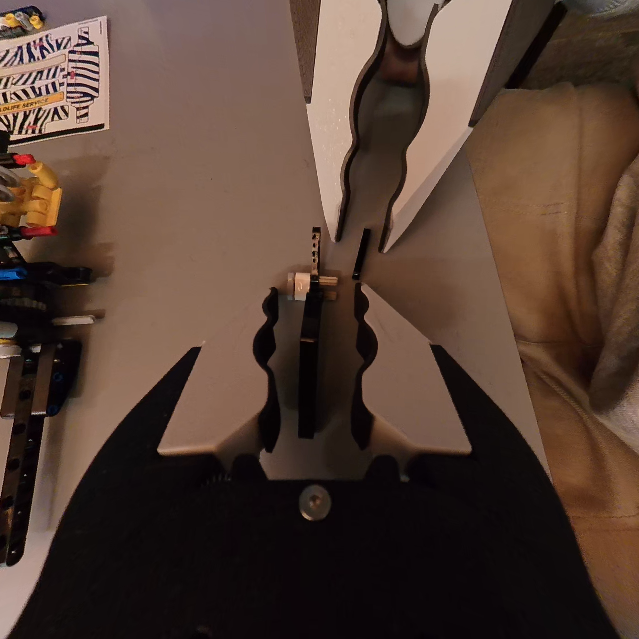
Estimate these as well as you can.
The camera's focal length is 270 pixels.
How far away from the viewer does the white bush @ 298,286 sit? Tell me briefly.
Estimated at 14.6 cm.

How far away from the viewer does the grey table @ 207,173 sit? Tell me briefly.
Estimated at 17.5 cm.

How far away from the viewer does the spot at 290,354 sit? Tell me briefly.
Estimated at 14.7 cm.

How far away from the viewer does the beige cushion @ 553,242 sit? Tell me briefly.
Estimated at 19.2 cm.

How far away from the viewer does the spot at 635,326 sit? Tell me briefly.
Estimated at 14.1 cm.

